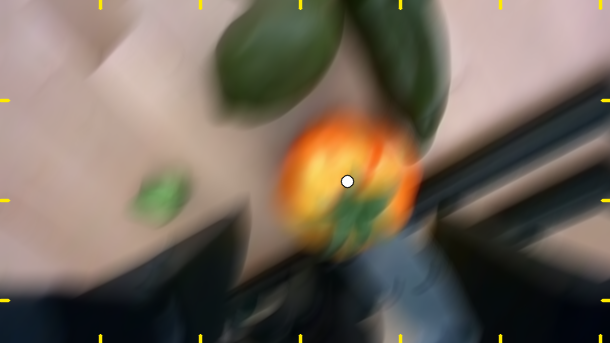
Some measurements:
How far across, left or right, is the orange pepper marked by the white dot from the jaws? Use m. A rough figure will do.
right 0.01
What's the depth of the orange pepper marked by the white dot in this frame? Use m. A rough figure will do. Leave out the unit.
0.16
